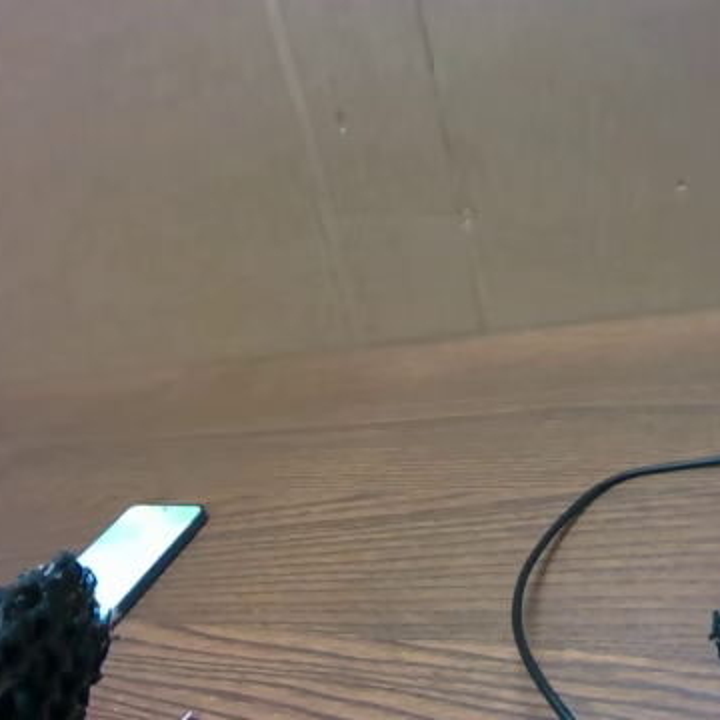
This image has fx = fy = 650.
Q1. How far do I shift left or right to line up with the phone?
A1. 201 mm to the left, approximately.

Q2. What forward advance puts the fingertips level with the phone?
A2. 278 mm forward.

